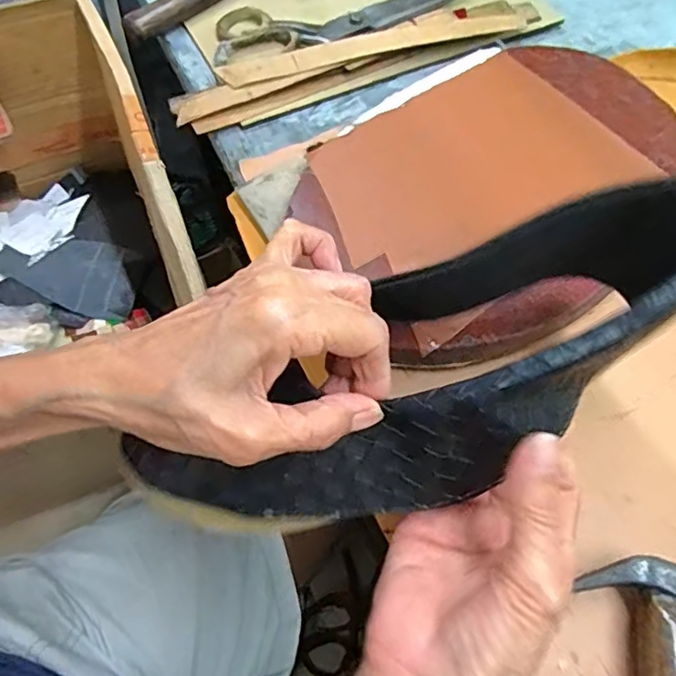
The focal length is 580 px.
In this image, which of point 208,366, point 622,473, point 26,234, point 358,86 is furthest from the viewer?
point 26,234

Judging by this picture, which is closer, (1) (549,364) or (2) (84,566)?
(1) (549,364)

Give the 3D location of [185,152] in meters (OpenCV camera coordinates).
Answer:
(-0.262, -0.319, 0.979)

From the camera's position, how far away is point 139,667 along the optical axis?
411 millimetres

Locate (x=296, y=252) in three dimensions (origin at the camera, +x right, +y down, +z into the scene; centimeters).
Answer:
(-1.9, -3.9, 25.9)

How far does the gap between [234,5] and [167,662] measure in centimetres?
52.7

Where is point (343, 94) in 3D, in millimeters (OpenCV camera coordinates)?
(4, -196, 457)

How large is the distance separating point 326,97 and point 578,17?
9.56 inches

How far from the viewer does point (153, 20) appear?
0.476 m

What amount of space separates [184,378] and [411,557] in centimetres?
12.5

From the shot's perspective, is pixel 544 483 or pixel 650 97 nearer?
pixel 544 483

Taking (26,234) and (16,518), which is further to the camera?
(26,234)

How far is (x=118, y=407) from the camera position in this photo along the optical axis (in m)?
0.208

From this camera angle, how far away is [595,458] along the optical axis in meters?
0.331

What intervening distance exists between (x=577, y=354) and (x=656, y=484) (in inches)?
6.06

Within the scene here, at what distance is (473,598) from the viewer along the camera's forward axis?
0.716 ft

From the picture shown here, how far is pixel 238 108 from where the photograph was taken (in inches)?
17.31

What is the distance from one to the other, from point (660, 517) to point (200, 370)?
260 millimetres

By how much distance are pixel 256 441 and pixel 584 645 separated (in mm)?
202

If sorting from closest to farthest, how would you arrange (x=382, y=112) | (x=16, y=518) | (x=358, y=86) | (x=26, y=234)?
(x=382, y=112)
(x=358, y=86)
(x=16, y=518)
(x=26, y=234)

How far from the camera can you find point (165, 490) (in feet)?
0.824

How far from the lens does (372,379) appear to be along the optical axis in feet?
0.760

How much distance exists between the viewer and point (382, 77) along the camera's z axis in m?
0.463
